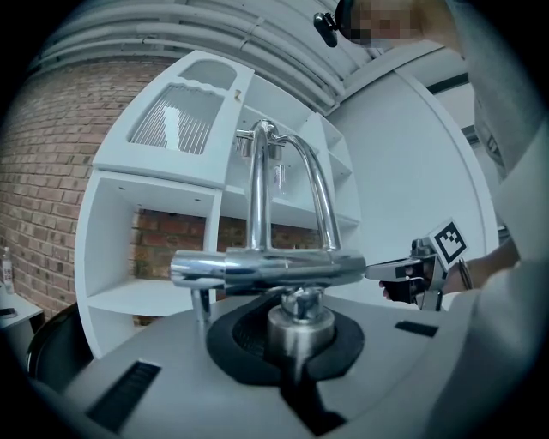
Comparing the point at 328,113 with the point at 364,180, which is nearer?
the point at 364,180

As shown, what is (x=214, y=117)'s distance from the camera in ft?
0.875

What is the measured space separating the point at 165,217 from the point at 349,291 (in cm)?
95.9

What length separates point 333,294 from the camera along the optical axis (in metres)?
0.698

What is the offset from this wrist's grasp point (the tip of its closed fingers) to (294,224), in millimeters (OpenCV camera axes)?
(83, -37, 525)

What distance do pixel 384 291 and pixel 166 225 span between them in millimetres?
681

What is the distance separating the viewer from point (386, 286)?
0.611ft

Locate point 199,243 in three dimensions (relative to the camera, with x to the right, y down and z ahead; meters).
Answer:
(-0.309, 0.090, 0.474)

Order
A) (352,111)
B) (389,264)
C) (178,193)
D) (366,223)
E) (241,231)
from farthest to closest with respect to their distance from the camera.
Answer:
1. (352,111)
2. (366,223)
3. (241,231)
4. (178,193)
5. (389,264)

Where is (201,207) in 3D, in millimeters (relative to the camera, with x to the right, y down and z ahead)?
(-201, -37, 319)

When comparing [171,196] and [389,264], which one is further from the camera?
[171,196]

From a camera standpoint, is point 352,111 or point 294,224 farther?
point 352,111

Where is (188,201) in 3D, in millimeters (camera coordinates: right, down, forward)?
(-214, -46, 278)

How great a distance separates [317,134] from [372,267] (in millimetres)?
654

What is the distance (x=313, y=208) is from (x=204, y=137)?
37.5cm

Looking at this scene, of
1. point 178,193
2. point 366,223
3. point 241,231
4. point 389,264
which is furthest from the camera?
point 366,223

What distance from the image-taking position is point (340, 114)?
43.04 inches

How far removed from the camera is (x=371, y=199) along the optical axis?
86.5 cm

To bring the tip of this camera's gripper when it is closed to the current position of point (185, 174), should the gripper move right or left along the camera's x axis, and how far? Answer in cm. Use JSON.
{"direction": "left", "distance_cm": 18.1}

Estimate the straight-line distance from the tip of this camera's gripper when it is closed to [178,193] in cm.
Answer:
26.8

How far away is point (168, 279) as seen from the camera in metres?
0.375

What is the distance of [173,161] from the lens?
20.0 cm

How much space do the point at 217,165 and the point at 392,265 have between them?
0.384 meters

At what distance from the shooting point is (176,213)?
1.446 feet

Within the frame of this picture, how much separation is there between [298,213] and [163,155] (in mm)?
395

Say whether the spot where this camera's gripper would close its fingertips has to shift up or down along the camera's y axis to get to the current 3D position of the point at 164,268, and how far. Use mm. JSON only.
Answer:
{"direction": "down", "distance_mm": 127}

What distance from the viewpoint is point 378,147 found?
806 mm
